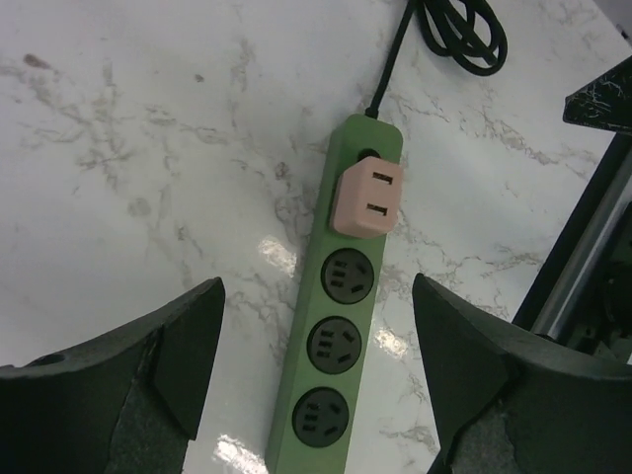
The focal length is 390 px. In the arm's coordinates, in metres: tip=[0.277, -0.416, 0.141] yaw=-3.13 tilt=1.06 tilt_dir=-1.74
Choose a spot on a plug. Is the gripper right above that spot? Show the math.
Plug: at (367, 197)
Going straight down, the gripper lands at: (266, 291)
Offset right in the picture ≈ 0.042 m
Offset up in the picture ≈ 0.049 m
Picture right, in the arm's axes = (cos(yaw), sin(yaw)) = (cos(-3.13), sin(-3.13)) = (-1.000, -0.012)
Picture up, in the arm's axes = (-sin(yaw), cos(yaw)) = (0.012, -1.000)
Move = offset right × picture right + offset up × picture up = 0.042 × (-1.000, -0.012) + 0.049 × (0.012, -1.000) = (-0.041, -0.050) m
New position = tip + move = (0.277, -0.416) + (-0.041, -0.050) = (0.236, -0.466) m
Distance to move = √((-0.041)² + (-0.050)²) = 0.065 m
Lined up (within 0.02 m)? 0.065 ≥ 0.02, so no
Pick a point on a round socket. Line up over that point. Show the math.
Round socket: at (321, 412)
Going straight down, the gripper lands at: (266, 291)
Offset right in the picture ≈ 0.030 m
Offset up in the picture ≈ -0.075 m
Picture right, in the arm's axes = (cos(yaw), sin(yaw)) = (cos(-3.13), sin(-3.13)) = (-1.000, -0.012)
Picture up, in the arm's axes = (-sin(yaw), cos(yaw)) = (0.012, -1.000)
Move = offset right × picture right + offset up × picture up = 0.030 × (-1.000, -0.012) + (-0.075) × (0.012, -1.000) = (-0.031, 0.075) m
New position = tip + move = (0.277, -0.416) + (-0.031, 0.075) = (0.246, -0.341) m
Distance to move = √((-0.031)² + 0.075²) = 0.081 m
Lined up already (within 0.02 m)? 0.081 ≥ 0.02, so no
